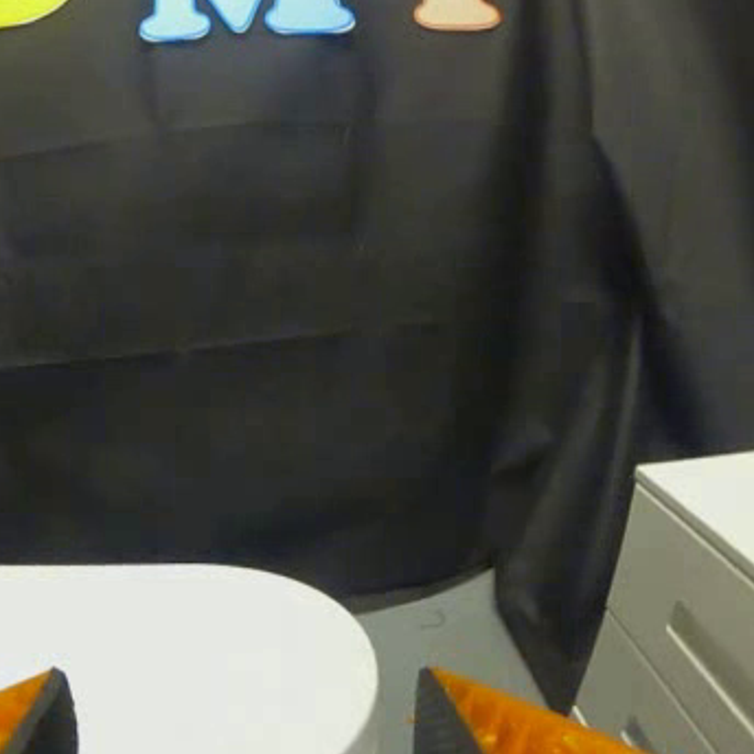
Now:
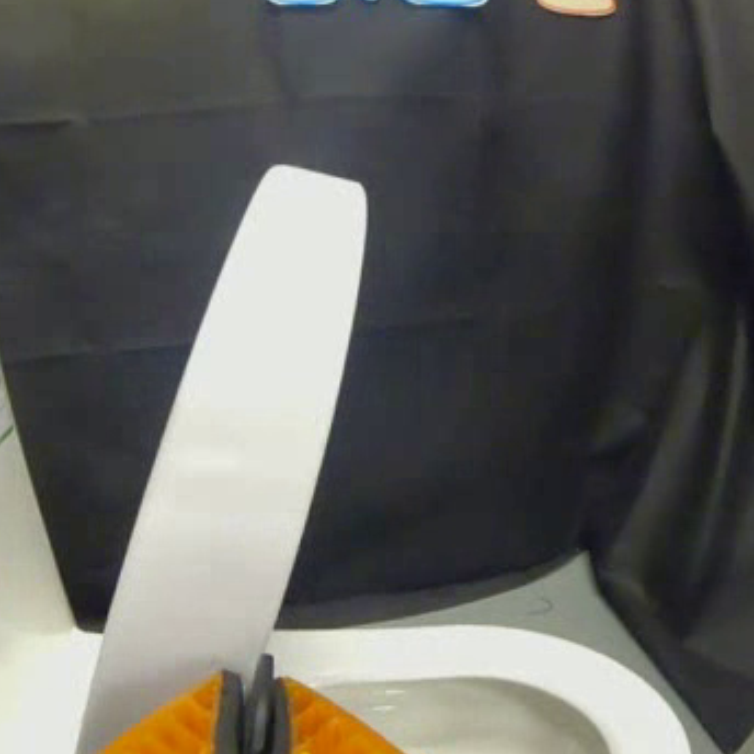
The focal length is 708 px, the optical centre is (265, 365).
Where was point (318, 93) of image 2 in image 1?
[188, 124]
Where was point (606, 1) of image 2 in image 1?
[490, 13]
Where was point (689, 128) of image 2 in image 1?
[579, 135]
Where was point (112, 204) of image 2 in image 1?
[5, 235]
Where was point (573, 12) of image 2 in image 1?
[454, 28]
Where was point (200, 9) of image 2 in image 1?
[85, 52]
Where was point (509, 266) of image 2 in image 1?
[384, 283]
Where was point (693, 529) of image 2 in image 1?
[595, 547]
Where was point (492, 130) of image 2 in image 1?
[363, 151]
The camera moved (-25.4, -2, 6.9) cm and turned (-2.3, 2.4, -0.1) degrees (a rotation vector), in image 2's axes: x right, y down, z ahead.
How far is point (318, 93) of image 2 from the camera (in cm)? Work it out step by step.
Match in image 1: (188, 124)
Lens distortion: too large to triangulate
Estimated depth ≈ 101.4 cm
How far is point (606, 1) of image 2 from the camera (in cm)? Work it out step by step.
Match in image 1: (490, 13)
Lens distortion: too large to triangulate
Estimated depth ≈ 101.5 cm
